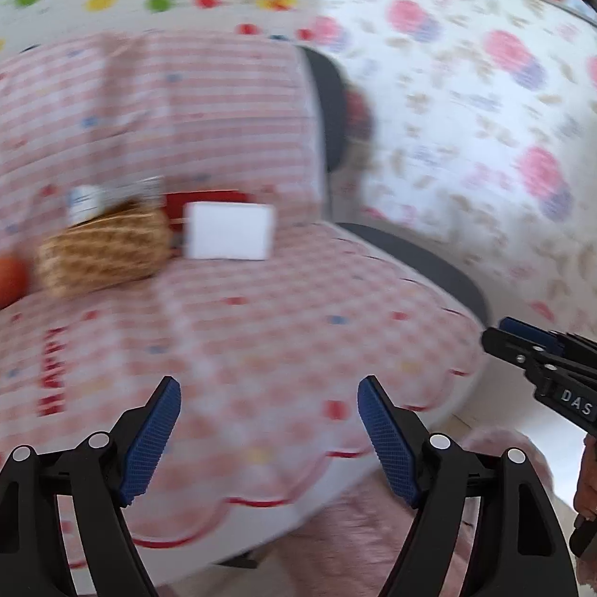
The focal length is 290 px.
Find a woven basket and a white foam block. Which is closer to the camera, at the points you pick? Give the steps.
Woven basket: pixel (120, 247), depth: about 26.6 cm
White foam block: pixel (218, 229), depth: about 34.3 cm
Compare the depths: 26.6 < 34.3
Closer to the camera: woven basket
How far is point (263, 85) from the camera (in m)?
0.368
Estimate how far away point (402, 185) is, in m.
0.614
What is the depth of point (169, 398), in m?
0.099
